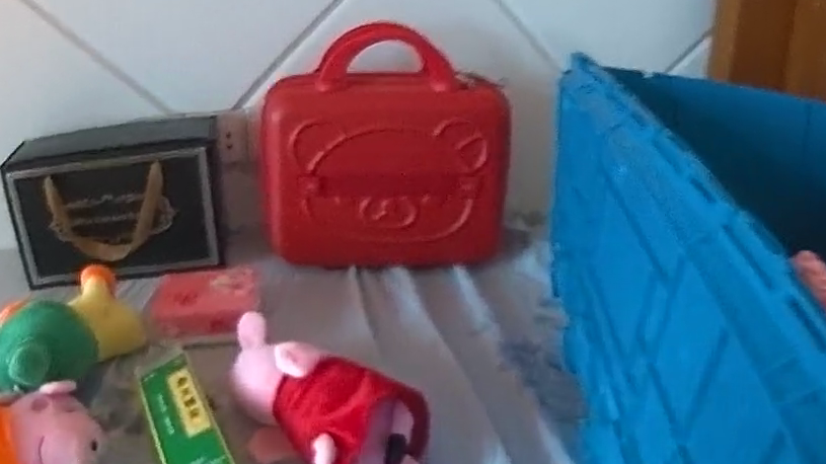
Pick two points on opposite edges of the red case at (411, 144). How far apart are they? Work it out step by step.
Real size: about 28.8 cm
Opposite edges: (259, 144), (509, 144)
Size in pixels = 509 - 259 = 250 px
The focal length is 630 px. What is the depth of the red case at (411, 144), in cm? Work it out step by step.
Depth = focal length * real size / size in pixels = 630 * 28.8 / 250 = 72.6 cm
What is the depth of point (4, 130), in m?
0.764
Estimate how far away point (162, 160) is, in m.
0.702
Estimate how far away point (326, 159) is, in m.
0.701
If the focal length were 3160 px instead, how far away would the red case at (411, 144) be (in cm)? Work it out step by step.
Depth = focal length * real size / size in pixels = 3160 * 28.8 / 250 = 364.0 cm
